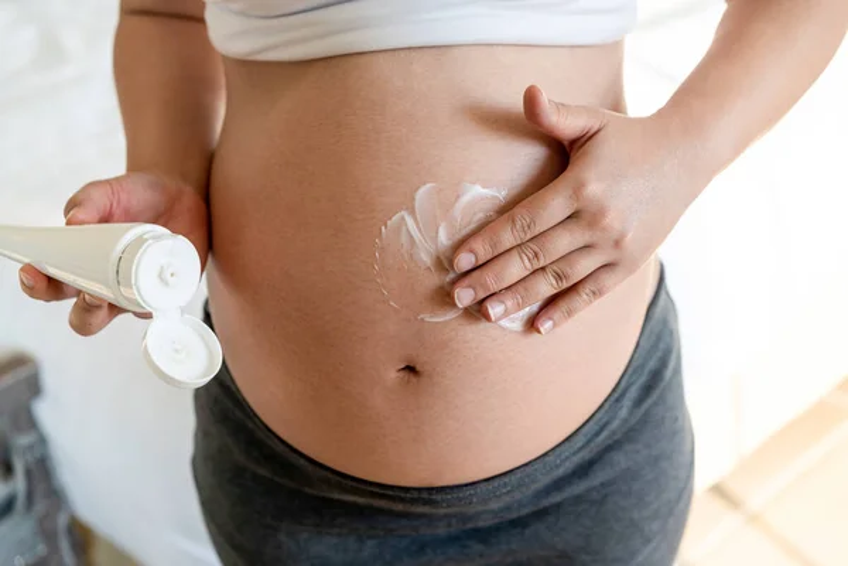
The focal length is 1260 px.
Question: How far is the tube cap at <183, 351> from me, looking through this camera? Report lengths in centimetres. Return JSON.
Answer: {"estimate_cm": 67.2}

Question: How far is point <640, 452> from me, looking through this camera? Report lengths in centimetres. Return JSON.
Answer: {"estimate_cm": 84.5}

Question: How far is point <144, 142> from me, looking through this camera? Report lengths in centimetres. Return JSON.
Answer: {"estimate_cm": 87.0}

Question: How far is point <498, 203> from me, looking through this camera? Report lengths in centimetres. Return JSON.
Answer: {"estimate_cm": 75.2}

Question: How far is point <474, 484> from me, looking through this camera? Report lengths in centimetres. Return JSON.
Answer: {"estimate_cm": 81.1}

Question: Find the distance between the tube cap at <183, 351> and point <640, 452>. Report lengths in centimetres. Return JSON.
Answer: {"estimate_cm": 33.4}

